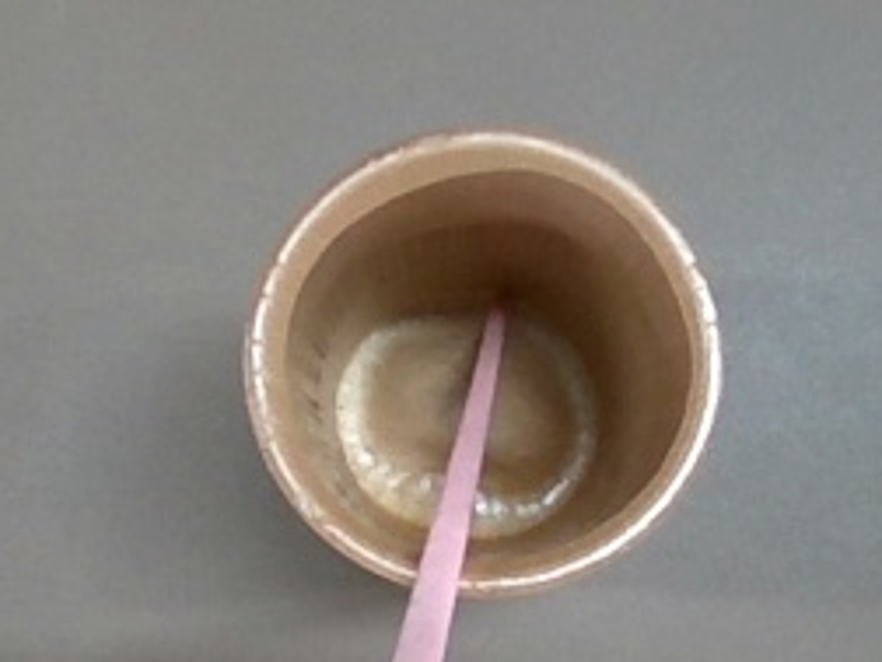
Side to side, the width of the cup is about 79 millimeters.
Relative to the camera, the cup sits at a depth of 276 millimeters.
